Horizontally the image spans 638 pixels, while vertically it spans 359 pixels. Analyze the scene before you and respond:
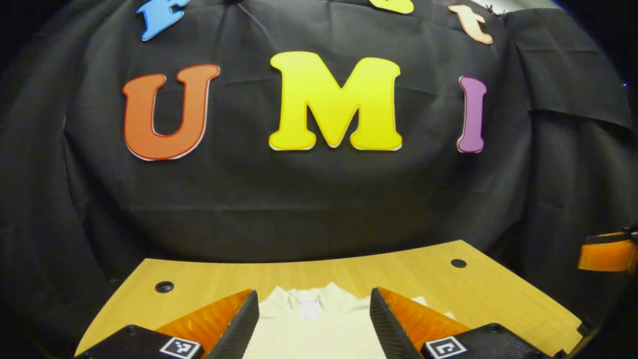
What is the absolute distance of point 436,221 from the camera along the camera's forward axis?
68.1cm

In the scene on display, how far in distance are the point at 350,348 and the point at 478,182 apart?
73.7 cm

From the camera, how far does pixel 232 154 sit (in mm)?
555

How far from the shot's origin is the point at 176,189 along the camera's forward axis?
21.10 inches

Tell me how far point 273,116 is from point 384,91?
0.317 m

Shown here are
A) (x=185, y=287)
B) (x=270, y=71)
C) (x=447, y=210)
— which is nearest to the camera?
(x=185, y=287)

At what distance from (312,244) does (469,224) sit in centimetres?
60.2

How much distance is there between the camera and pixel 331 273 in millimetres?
520

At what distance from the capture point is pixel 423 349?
0.194ft

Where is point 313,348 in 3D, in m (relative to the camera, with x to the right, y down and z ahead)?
(-0.008, 0.293, 0.260)

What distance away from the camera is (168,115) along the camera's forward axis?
20.06 inches

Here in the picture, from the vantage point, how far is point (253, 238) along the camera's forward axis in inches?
23.41

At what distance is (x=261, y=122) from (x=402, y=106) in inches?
15.49

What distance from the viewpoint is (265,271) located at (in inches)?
20.48

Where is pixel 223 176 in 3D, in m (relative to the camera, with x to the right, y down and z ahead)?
(-0.249, -0.011, 0.558)

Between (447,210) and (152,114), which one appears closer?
(152,114)

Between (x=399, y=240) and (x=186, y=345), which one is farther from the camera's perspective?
(x=399, y=240)

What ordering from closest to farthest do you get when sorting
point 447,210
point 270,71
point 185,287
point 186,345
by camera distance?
point 186,345
point 185,287
point 270,71
point 447,210

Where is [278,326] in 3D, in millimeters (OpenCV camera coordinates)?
(-72, 284, 311)

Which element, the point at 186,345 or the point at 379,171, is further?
the point at 379,171

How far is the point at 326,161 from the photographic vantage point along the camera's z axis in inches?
23.48

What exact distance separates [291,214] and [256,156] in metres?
0.197

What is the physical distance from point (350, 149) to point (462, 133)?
0.393 m
